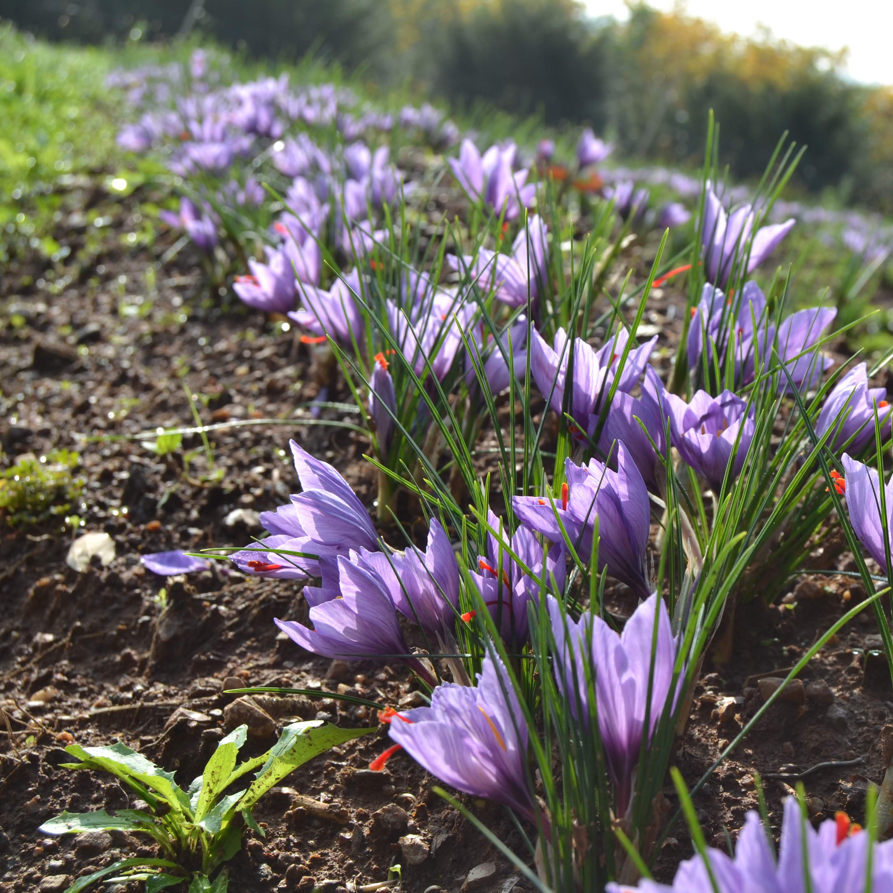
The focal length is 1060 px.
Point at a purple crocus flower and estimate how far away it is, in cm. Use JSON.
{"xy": [621, 682], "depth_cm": 25.6}
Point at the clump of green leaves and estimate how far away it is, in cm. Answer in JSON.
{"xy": [33, 489], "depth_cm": 51.5}
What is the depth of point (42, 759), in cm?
37.9
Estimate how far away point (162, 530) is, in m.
0.503
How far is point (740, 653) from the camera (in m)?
0.397
